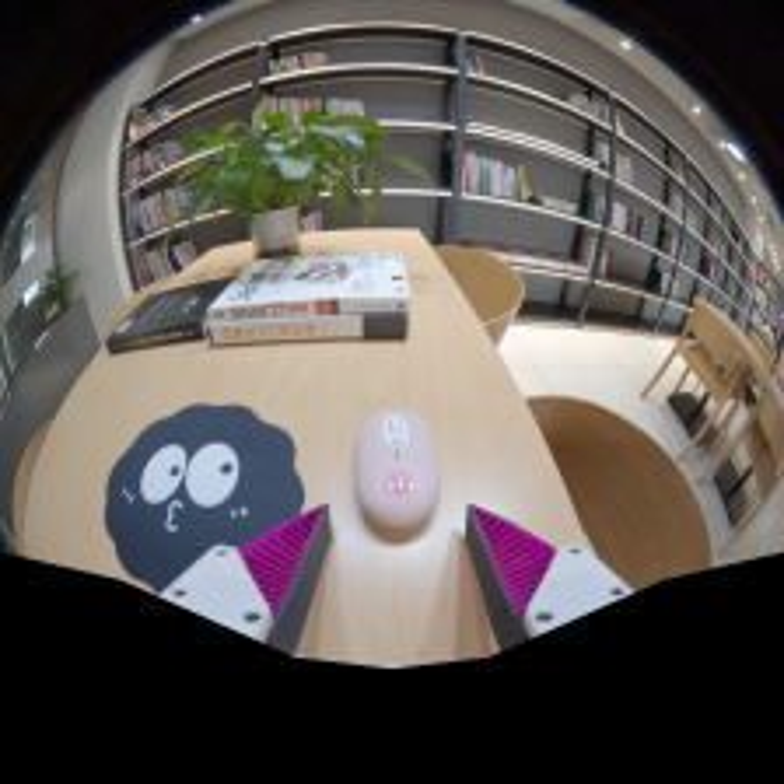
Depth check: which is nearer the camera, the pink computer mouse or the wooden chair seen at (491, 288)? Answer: pink computer mouse
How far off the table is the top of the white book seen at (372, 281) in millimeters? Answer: 54
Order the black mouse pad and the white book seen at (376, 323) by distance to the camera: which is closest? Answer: black mouse pad
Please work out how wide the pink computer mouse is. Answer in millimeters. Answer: 54
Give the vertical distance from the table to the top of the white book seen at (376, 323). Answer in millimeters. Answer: 27
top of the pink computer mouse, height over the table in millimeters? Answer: 37
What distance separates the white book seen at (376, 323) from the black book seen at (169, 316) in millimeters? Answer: 340
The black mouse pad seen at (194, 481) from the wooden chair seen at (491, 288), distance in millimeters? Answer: 718
